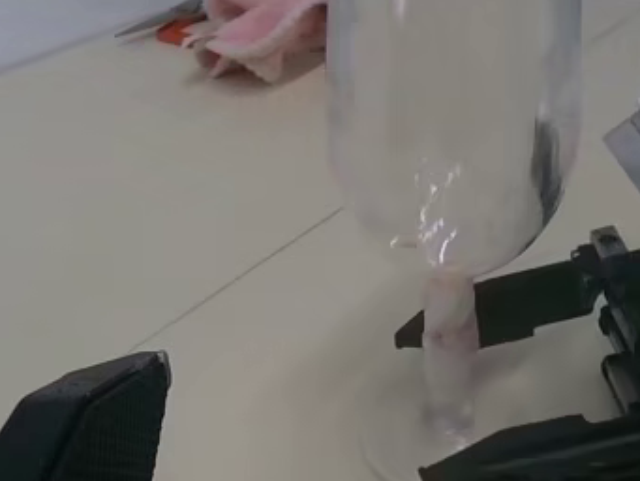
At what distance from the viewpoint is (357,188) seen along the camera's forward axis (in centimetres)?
20.3

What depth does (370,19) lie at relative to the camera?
7.03 inches

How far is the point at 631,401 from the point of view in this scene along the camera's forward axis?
9.14 inches

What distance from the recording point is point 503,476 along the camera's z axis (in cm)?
22.0

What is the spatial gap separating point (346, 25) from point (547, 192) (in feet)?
0.221

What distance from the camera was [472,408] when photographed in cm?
27.6

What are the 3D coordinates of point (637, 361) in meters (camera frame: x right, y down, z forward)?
(0.104, 0.039, 0.236)

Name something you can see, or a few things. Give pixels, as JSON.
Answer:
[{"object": "glass", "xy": [455, 85]}]

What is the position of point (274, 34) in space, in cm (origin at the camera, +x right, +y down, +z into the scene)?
(-3.3, -15.9, 59.7)

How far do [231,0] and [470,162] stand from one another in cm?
59.0

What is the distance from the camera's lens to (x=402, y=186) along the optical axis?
0.194 meters

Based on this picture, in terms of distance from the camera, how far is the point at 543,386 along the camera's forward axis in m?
0.296

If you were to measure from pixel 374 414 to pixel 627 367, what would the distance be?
101 millimetres

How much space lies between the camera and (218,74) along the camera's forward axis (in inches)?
24.84
